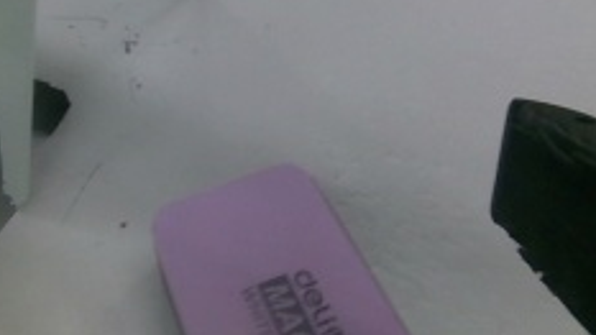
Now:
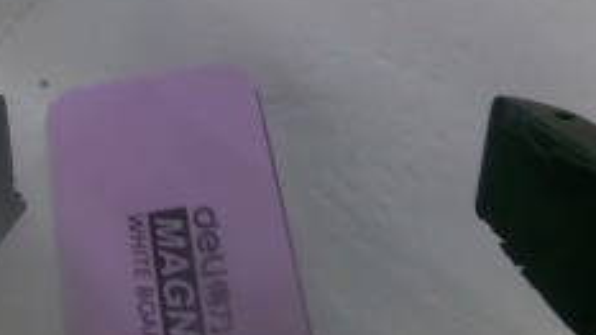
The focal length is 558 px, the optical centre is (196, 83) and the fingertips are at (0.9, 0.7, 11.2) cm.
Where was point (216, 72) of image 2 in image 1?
[278, 170]
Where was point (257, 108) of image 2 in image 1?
[317, 192]
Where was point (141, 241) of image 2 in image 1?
[258, 308]
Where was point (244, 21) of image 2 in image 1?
[274, 150]
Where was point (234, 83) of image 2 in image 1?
[294, 177]
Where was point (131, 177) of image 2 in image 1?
[235, 259]
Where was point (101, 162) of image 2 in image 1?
[206, 252]
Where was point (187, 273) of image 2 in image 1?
[303, 326]
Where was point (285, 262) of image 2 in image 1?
[379, 300]
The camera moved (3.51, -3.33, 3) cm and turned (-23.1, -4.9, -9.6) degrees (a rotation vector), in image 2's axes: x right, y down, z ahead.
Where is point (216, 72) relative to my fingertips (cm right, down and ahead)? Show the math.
Match in image 1: (278, 170)
Lens distortion: small
Without the rotation = (278, 170) rotated by (23.1, 4.9, 9.6) degrees = (333, -41)
Shift in x = 333 - 216 = 117 px
Pixels from centre = 333 - 196 = 137 px
Depth = (focal length * move right - pixels from centre * move ahead) / shift = (558 * 3.51 - 137 * 3) / 117 = (1958.58 - 411) / 117 = 1547.58 / 117 = 13.2 cm
Right of the camera = (x - centre x) * depth / focal length = (216 - 196) * 13.2 / 558 = 0.5 cm
Down from the camera = (y - centre y) * depth / focal length = (72 - 83) * 13.2 / 558 = -0.3 cm
From the fingertips = (right, down, depth) - fingertips = (0.5, -0.3, 13.2) - (0.9, 0.7, 11.2) = (-0.4, -1.0, 2.0) cm
Would the fingertips close on that exact spot? no
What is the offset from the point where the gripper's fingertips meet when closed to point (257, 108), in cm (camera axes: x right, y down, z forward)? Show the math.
Match in image 1: (317, 192)
Lens distortion: small
Without the rotation = (317, 192) rotated by (23.1, 4.9, 9.6) degrees = (367, -12)
Shift in y = -12 - 108 = -120 px
Pixels from centre = -12 - 83 = -95 px
Depth = (focal length * move down - pixels from centre * move ahead) / shift = (558 * (-3.33) - (-95) * 3) / (-120) = (-1858.14 - (-285)) / (-120) = -1573.14 / (-120) = 13.1 cm
Right of the camera = (x - centre x) * depth / focal length = (257 - 196) * 13.1 / 558 = 1.4 cm
Down from the camera = (y - centre y) * depth / focal length = (108 - 83) * 13.1 / 558 = 0.6 cm
From the fingertips = (right, down, depth) - fingertips = (1.4, 0.6, 13.1) - (0.9, 0.7, 11.2) = (0.5, -0.1, 1.9) cm
Would the fingertips close on that exact spot? no
